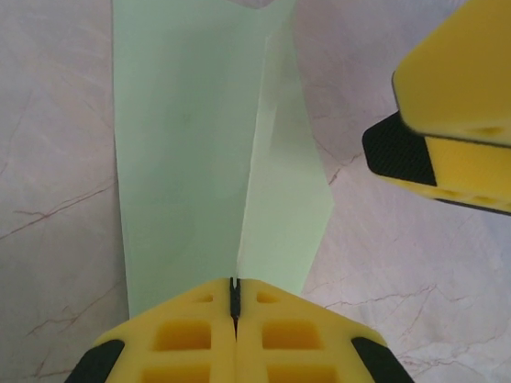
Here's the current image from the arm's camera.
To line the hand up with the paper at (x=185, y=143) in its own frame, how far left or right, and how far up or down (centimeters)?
2 centimeters left / 2 centimeters up
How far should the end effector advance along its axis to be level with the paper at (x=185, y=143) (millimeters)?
55 millimeters
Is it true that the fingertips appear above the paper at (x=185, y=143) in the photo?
no
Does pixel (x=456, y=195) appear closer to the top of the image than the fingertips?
yes
